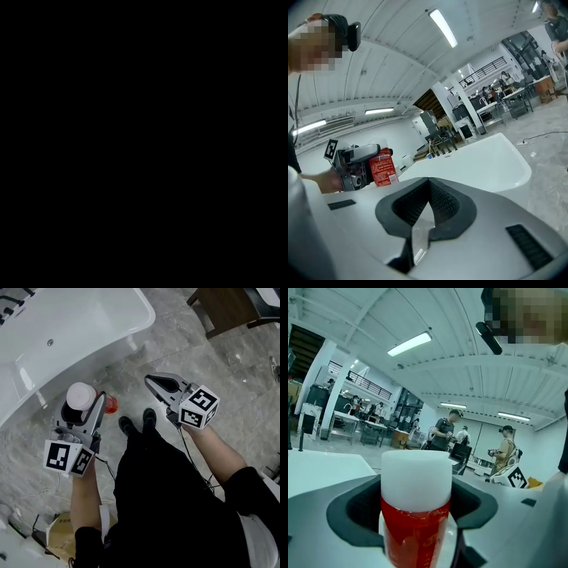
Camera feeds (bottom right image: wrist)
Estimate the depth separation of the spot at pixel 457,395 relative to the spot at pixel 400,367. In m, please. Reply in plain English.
Estimated 1.56 m.
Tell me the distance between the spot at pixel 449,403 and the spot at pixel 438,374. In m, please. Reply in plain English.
1.64 m or so.
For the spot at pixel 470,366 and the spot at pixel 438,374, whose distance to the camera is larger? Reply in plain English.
Farther: the spot at pixel 438,374
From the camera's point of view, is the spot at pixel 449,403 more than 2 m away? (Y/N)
Y
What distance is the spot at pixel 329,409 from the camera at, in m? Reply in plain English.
The depth is 1.73 m.
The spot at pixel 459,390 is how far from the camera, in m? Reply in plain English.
3.45 m from the camera.
